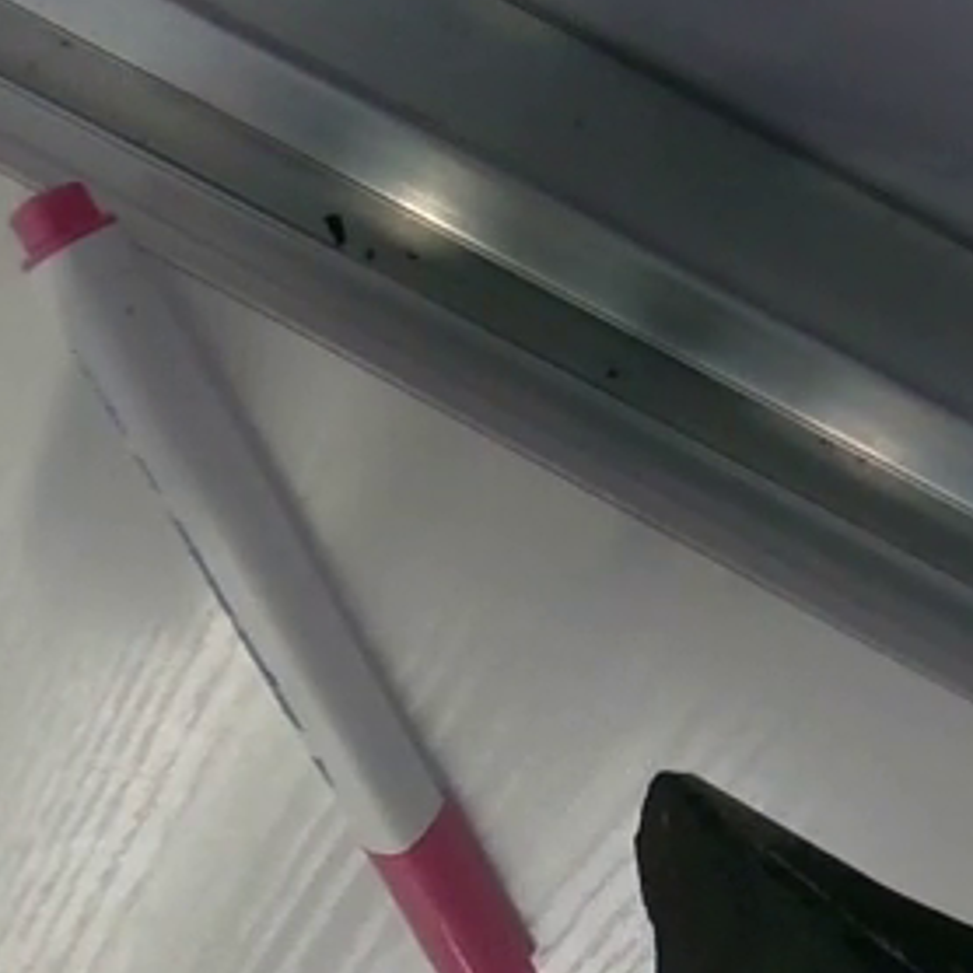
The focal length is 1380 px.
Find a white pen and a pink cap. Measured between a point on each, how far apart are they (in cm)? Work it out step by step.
White pen: at (162, 386), depth ≈ 16.4 cm
Pink cap: at (54, 218), depth ≈ 15.8 cm
Gap across the image ≈ 2.2 cm
Depth gap = 16.4 − 15.8 = 0.6 cm
Distance = √(gap across the image² + depth gap²) = √(2.2² + 0.6²) = 2.3 cm
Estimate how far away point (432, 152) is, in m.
0.161
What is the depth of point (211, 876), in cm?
19.2
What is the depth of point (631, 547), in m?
0.165
